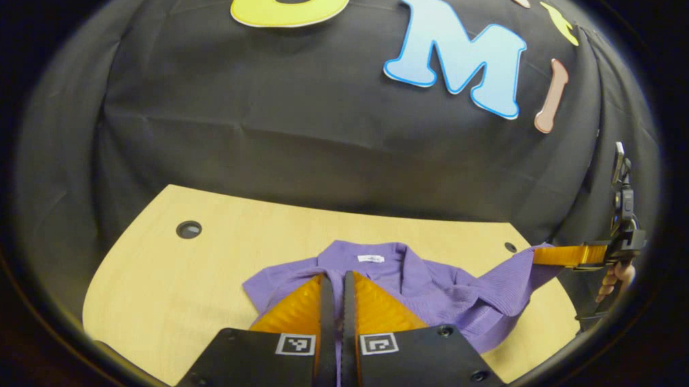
1. Figure out the depth difference between the purple collared garment at 418,285 and the closer pale wooden table at 175,285
Answer in a sentence.
It's 5.1 inches farther away.
2. How far is the spot at 205,164 from where the picture was taken? Answer in a sentence.
It's 19.8 inches away.
3. Pick the nearer of the spot at 351,181 and the spot at 260,266. Tell me briefly.
The spot at 260,266, by the look of it.
